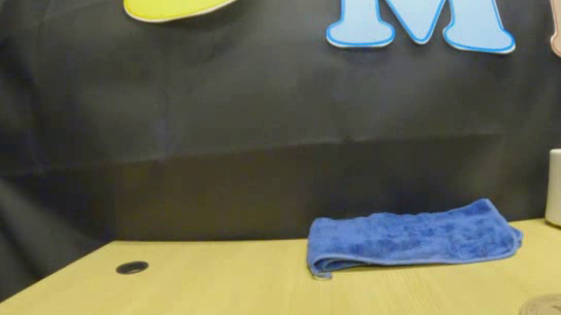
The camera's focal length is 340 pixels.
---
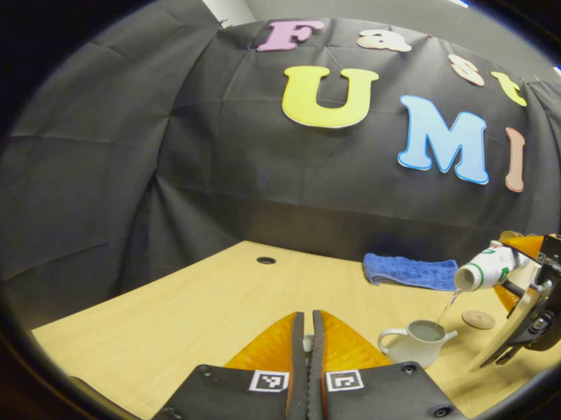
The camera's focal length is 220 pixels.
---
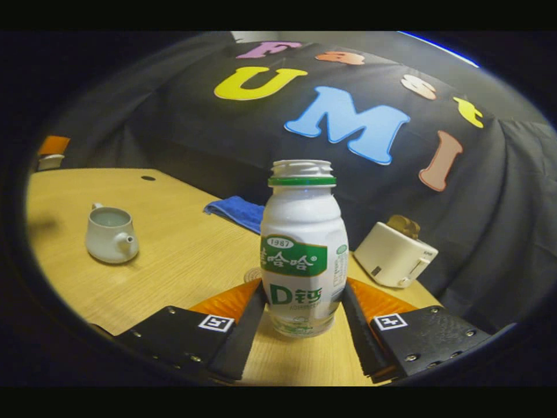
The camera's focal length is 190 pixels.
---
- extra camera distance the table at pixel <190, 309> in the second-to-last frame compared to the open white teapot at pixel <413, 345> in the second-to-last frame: 12.4 centimeters
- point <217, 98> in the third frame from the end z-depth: 58.7 centimeters
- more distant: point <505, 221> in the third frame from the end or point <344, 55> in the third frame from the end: point <344, 55> in the third frame from the end
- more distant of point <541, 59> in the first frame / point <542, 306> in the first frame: point <541, 59> in the first frame
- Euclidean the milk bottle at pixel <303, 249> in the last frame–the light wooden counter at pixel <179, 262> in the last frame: 19.2 centimeters
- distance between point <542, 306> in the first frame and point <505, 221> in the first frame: 27.4 centimeters
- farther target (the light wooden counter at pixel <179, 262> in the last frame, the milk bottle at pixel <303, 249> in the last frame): the light wooden counter
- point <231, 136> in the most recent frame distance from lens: 58.7 centimeters
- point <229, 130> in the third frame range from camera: 58.4 centimeters
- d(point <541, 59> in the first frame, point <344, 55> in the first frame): 45.0 centimeters
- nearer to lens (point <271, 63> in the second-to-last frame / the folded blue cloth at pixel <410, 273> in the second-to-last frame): the folded blue cloth at pixel <410, 273> in the second-to-last frame
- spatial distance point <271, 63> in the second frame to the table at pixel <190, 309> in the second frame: 100.9 centimeters
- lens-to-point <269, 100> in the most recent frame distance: 52.7 centimeters
